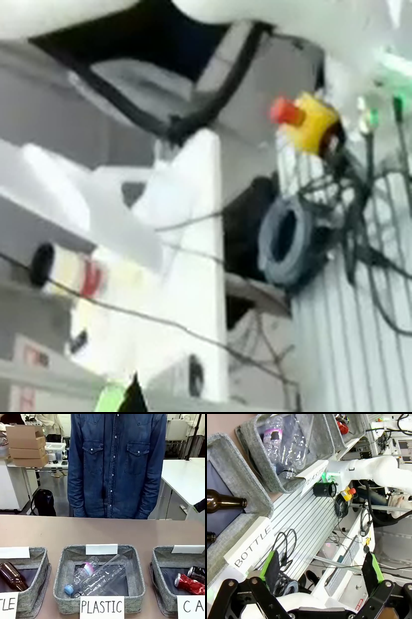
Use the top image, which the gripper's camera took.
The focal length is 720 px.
**Question:** How far is pixel (196, 406) from where the picture was taken in inches? Number only.
**Answer:** 35.0

**Question:** hey which is further back, pixel (217, 164) or pixel (34, 110)
**Answer:** pixel (34, 110)

**Question:** What's the camera's distance to pixel (19, 114) in inches? Number only.
**Answer:** 133.2

**Question:** Which object has the greater depth, pixel (315, 379) or pixel (150, 206)?
**Answer:** pixel (150, 206)

**Question:** Measure pixel (150, 206) to pixel (182, 247), straight line. (in inches) Number only.
**Answer:** 4.2

**Question:** Pixel (182, 247) is how far from the camera in inches? Number only.
**Answer:** 45.0

**Question:** What is the Euclidean distance between pixel (34, 110) and pixel (196, 406) in inches? Number only.
**Answer:** 109.2

